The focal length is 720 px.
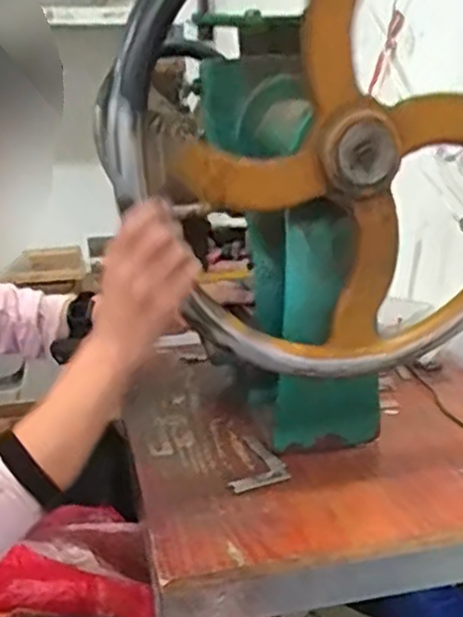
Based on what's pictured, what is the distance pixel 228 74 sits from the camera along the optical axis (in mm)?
835

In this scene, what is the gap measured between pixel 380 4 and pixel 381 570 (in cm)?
93.8

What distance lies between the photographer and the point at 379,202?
0.63m

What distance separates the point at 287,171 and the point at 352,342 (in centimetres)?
16.7

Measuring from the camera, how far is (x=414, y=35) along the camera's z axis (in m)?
1.20

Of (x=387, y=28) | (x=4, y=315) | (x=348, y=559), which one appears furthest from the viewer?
(x=387, y=28)

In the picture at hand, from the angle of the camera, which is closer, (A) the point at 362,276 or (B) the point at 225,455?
(A) the point at 362,276

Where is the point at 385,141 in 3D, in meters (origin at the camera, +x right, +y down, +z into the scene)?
(0.126, -0.131, 0.605)

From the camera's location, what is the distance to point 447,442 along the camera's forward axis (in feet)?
2.59

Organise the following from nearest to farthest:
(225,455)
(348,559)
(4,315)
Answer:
(348,559), (225,455), (4,315)

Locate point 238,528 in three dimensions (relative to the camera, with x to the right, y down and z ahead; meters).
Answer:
(0.007, 0.204, 0.639)

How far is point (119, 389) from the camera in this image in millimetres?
618

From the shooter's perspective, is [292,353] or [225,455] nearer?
[292,353]

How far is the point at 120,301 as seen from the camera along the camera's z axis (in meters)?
0.61

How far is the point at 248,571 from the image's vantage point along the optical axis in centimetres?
58.4

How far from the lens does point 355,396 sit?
0.76 metres

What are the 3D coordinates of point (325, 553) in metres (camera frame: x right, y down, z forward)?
(0.082, 0.215, 0.600)

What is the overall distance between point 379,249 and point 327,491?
0.800 ft

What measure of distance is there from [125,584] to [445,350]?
607 mm

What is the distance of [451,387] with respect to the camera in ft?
3.17

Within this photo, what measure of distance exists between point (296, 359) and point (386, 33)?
0.80 meters

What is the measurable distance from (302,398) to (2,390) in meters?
0.76

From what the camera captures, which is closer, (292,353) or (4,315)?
(292,353)
